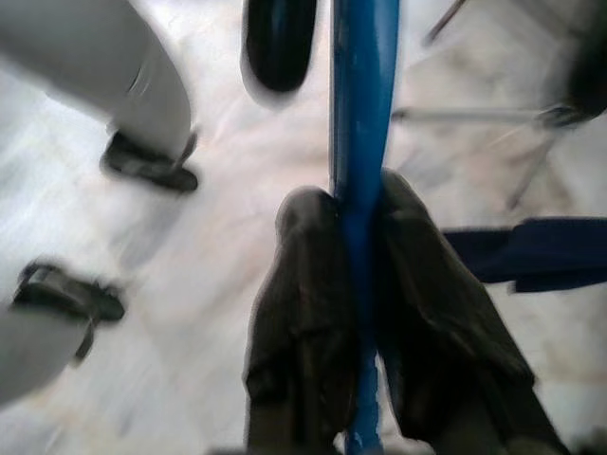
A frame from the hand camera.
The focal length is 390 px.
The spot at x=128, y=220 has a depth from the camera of 77 cm.
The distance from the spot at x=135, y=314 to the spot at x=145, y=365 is 10 cm.
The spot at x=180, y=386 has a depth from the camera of 74 cm.
